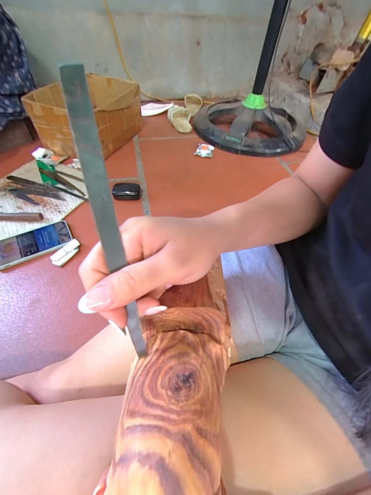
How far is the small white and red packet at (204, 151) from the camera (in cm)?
74.6
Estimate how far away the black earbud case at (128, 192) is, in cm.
57.8
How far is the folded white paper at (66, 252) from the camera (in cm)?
45.2
